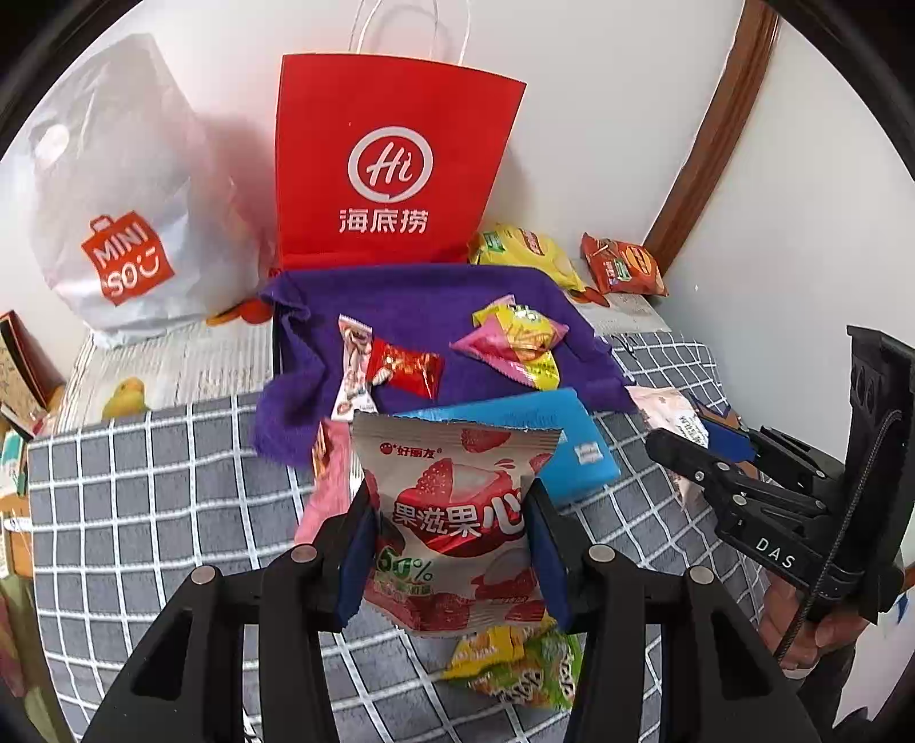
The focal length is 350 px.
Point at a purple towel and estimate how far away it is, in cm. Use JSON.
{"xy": [424, 303], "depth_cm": 39.3}
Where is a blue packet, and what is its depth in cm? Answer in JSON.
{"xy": [583, 430], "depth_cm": 25.6}
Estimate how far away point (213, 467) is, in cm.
22.2
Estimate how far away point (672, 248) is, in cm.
57.8
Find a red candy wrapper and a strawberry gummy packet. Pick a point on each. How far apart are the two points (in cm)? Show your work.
Red candy wrapper: at (406, 366), depth: about 29.6 cm
Strawberry gummy packet: at (458, 515), depth: about 9.5 cm
Difference across the image: about 7.0 cm
Depth difference = 29.6 - 9.5 = 20.1 cm
Distance = sqrt(difference across the image^2 + depth difference^2) = sqrt(7.0^2 + 20.1^2) = 21.3 cm
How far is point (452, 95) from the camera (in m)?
0.23
